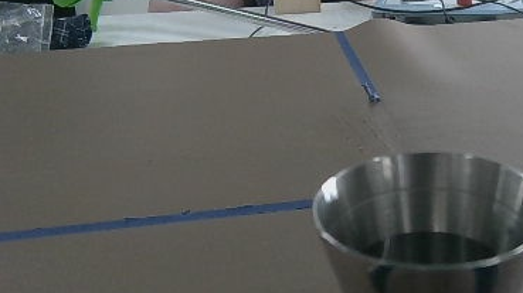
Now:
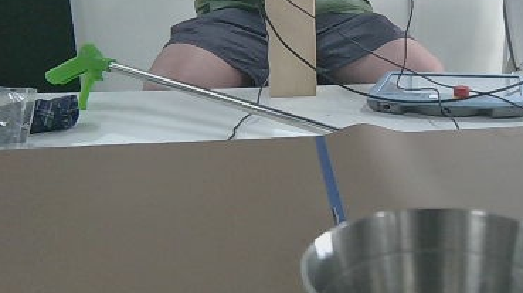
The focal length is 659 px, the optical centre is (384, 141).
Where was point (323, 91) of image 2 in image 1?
[327, 8]
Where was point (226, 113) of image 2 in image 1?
[236, 29]
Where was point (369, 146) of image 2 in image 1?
[389, 36]
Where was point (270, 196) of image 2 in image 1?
[301, 78]
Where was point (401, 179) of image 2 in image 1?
[423, 61]
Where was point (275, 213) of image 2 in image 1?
[310, 90]
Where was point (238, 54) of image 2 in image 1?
out of view
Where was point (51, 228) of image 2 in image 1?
[104, 108]
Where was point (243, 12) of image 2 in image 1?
out of view
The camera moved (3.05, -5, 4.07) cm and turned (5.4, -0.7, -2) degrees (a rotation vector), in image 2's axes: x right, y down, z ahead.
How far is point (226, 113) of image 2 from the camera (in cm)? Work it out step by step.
Match in image 1: (236, 29)
Lens distortion: small
Corrected for the turn = (236, 29) rotated by (-5.4, 0.7, 2) degrees = (249, 87)
Disparity in y = 87 - 113 = -26 px
Pixels from centre = 87 - 141 = -54 px
Depth = (focal length * move down - pixels from centre * move ahead) / disparity = (659 * (-5) - (-54) * 4.07) / (-26) = (-3295 - (-219.78)) / (-26) = -3075.22 / (-26) = 118.3 cm
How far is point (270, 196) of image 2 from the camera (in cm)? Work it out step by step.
Match in image 1: (301, 78)
Lens distortion: small
Corrected for the turn = (301, 78) rotated by (-5.4, 0.7, 2) degrees = (311, 138)
Disparity in y = 138 - 196 = -58 px
Pixels from centre = 138 - 141 = -3 px
Depth = (focal length * move down - pixels from centre * move ahead) / disparity = (659 * (-5) - (-3) * 4.07) / (-58) = (-3295 - (-12.21)) / (-58) = -3282.79 / (-58) = 56.6 cm
